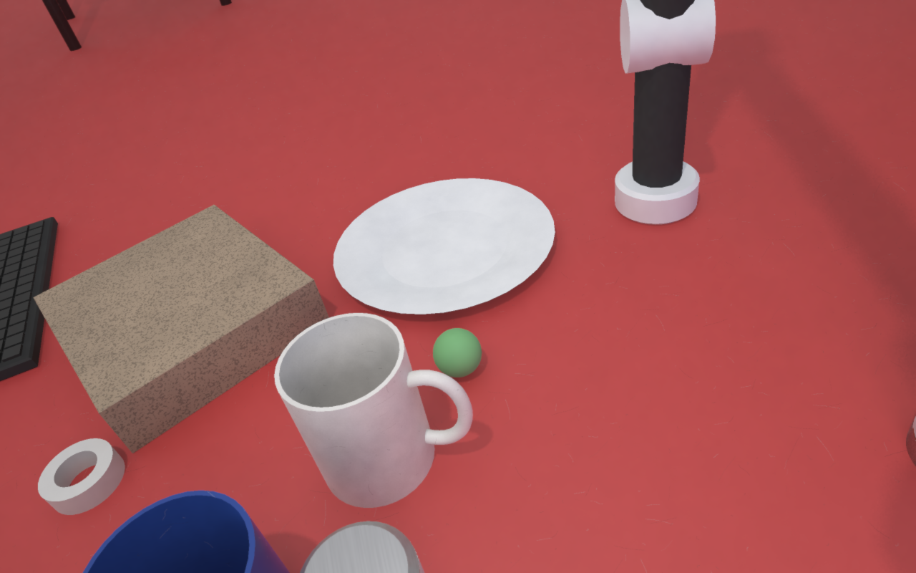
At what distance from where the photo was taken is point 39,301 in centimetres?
59.4

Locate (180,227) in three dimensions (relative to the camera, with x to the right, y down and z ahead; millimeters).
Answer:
(-296, -63, 660)

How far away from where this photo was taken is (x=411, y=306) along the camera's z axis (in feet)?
1.85

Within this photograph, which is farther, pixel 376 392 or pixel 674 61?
pixel 674 61

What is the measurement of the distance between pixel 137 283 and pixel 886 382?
2.082 ft

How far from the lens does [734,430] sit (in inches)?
16.98

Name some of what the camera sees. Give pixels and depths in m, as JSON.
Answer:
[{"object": "plate", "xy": [444, 246], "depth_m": 0.644}, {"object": "mug", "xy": [371, 428], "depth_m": 0.380}]

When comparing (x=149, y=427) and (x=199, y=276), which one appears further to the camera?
(x=199, y=276)

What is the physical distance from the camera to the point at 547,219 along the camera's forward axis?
0.63 m

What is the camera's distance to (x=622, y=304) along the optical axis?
544 millimetres

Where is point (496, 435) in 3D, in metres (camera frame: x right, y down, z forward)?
(0.028, 0.110, 0.460)

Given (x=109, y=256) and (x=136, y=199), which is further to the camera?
(x=136, y=199)

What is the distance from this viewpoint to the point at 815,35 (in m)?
0.90

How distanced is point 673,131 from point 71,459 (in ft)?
1.90

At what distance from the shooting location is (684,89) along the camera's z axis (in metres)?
0.55

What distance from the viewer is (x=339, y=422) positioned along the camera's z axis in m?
0.37

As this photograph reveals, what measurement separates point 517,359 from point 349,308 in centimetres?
18.0

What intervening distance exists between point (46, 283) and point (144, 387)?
0.32 meters
